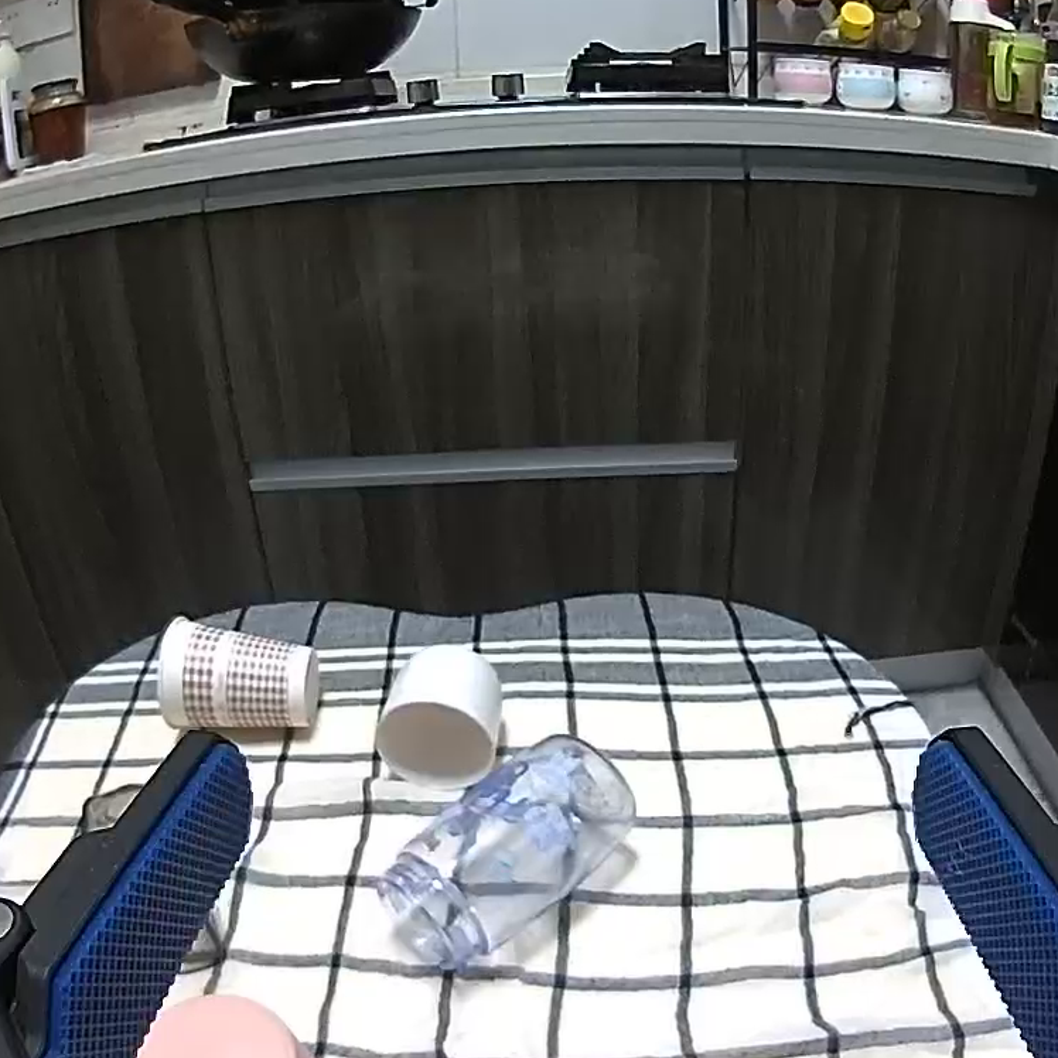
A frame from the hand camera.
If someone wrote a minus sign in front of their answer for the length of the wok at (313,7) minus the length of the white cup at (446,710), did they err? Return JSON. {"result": "yes"}
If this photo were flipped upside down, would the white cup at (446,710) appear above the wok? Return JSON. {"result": "yes"}
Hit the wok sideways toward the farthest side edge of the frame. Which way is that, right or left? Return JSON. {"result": "right"}
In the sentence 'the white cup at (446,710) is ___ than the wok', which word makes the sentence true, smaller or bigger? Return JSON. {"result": "smaller"}
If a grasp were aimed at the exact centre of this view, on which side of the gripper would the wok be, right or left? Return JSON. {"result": "left"}
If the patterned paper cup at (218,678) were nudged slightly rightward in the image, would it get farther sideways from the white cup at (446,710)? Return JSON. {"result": "no"}
